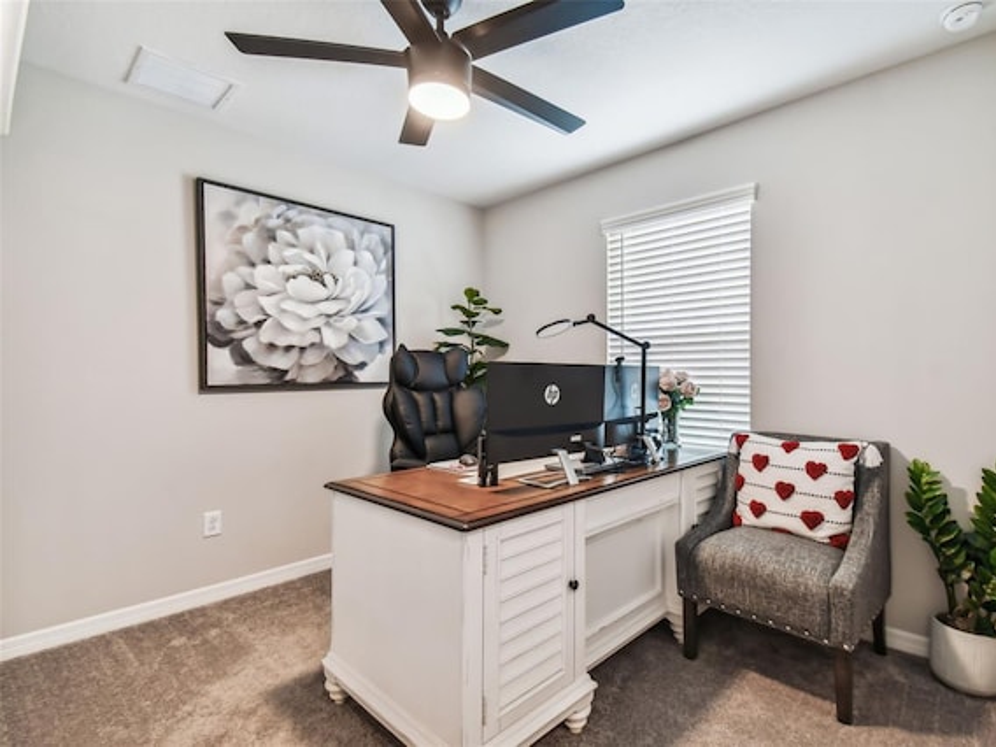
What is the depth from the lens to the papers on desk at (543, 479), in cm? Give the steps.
Opposite edges: (518, 480), (567, 480)
Real size parallel to the image plane: about 18.4 cm
Size in pixels = 567 - 518 = 49 px
Focal length: about 510 px
Depth = focal length * real size / size in pixels = 510 * 18.4 / 49 = 191.5 cm
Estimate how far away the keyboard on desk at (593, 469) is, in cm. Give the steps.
Opposite edges: (545, 470), (629, 468)
Real size parallel to the image plane: about 35.0 cm
Size in pixels = sqrt((629 - 545)^2 + (470 - 468)^2) = 84 px
Depth = focal length * real size / size in pixels = 510 * 35.0 / 84 = 212.5 cm
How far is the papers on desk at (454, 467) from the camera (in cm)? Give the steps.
Opposite edges: (426, 465), (473, 474)
Real size parallel to the image plane: about 20.4 cm
Size in pixels = sqrt((473 - 426)^2 + (474 - 465)^2) = 48 px
Depth = focal length * real size / size in pixels = 510 * 20.4 / 48 = 216.8 cm
